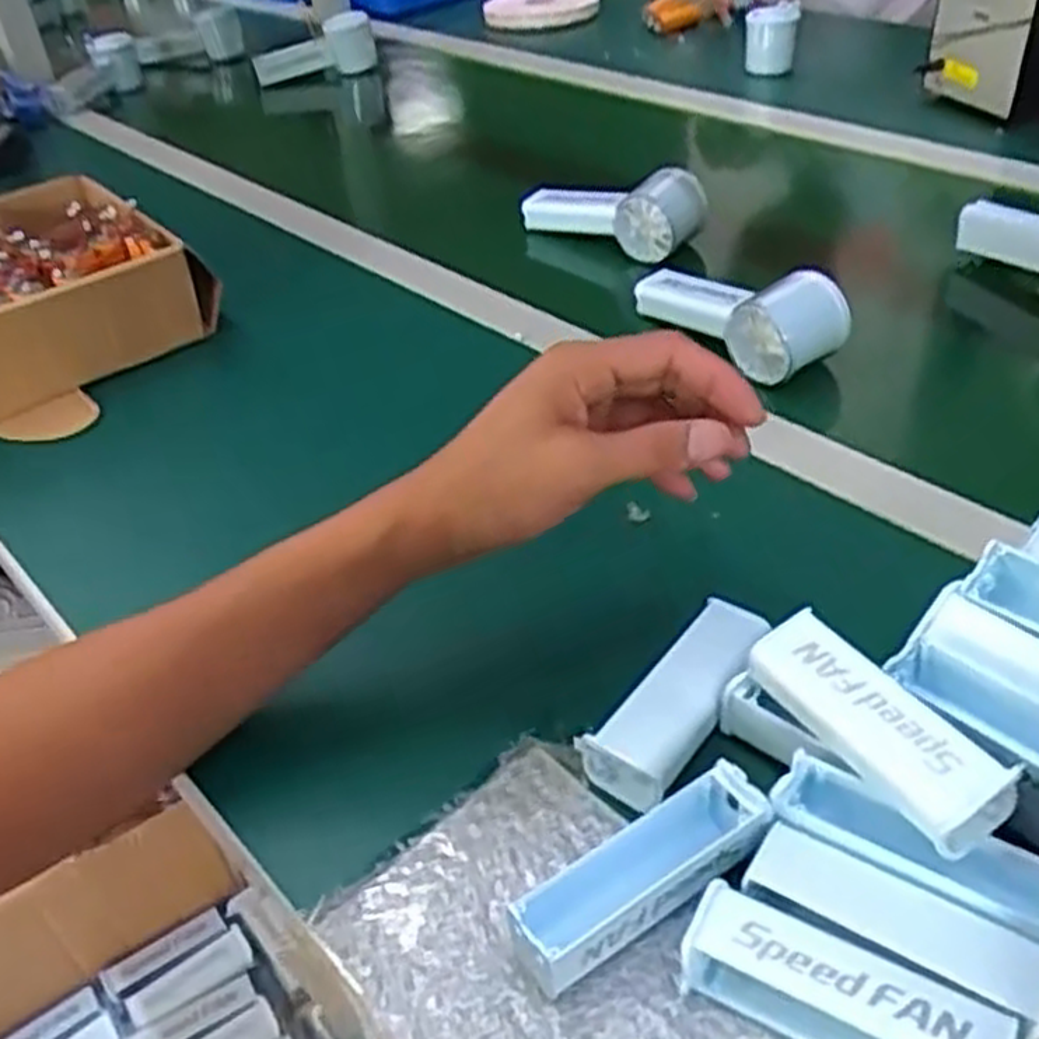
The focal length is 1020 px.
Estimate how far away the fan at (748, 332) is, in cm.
69.0
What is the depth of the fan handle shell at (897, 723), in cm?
38.3
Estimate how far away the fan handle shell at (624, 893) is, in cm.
37.2
